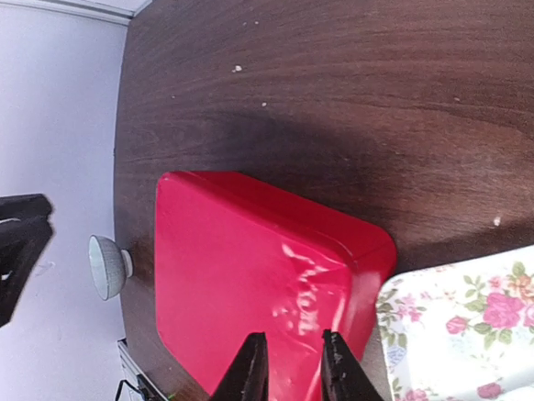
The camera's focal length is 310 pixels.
Is the floral tray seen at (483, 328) located at the right of the gripper, in this picture? Answer yes or no.
Answer:
yes
What advance is still needed to bring the fingertips level with the floral tray?
Answer:
0.035 metres
In the camera's picture, would you move the gripper up or down to point at the floral tray?
Answer:
down
